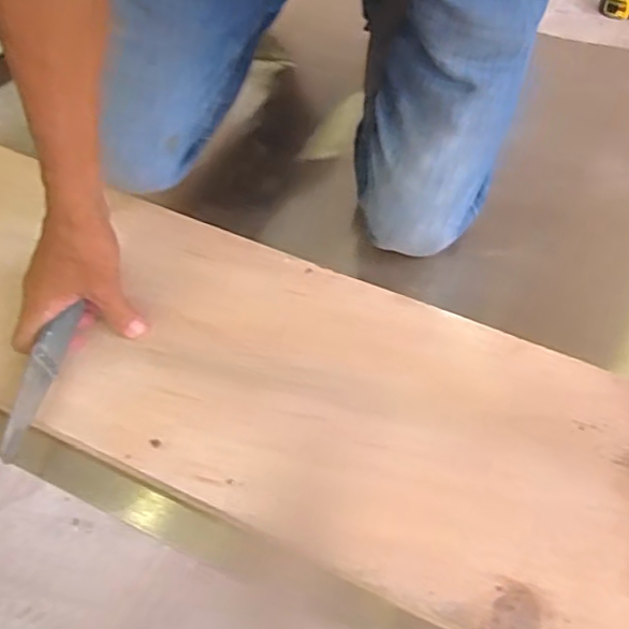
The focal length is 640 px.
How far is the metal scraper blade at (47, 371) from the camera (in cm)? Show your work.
Endpoints: (77, 302), (4, 460)
Physical size ≈ 13.2 cm
Size in pixels = √((77 - 4)² + (460 - 302)²) = 174 px
Depth = focal length × physical size / size in pixels = 640 × 13.2 / 174 = 48.6 cm
